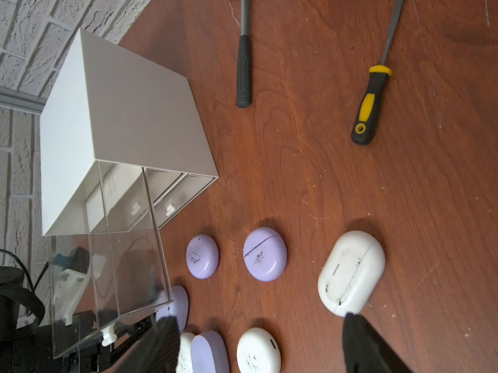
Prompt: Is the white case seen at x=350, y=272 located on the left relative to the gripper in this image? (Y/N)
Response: N

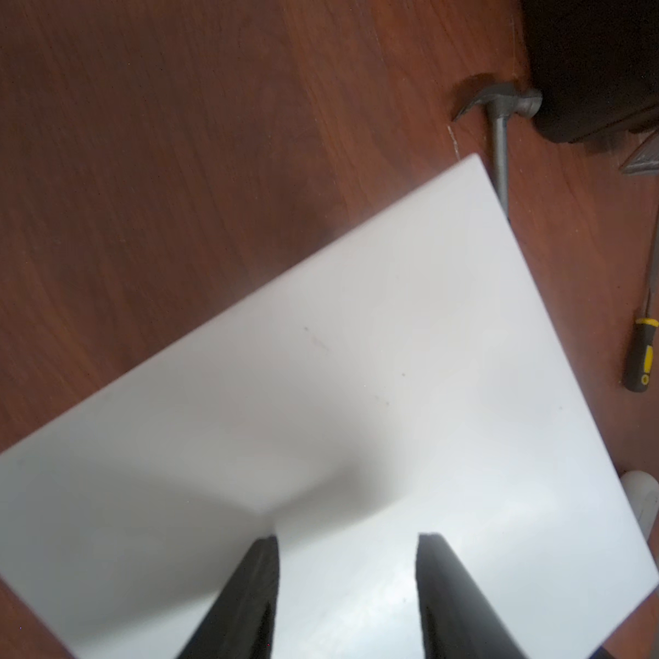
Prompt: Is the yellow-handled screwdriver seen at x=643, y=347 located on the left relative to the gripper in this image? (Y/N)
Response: N

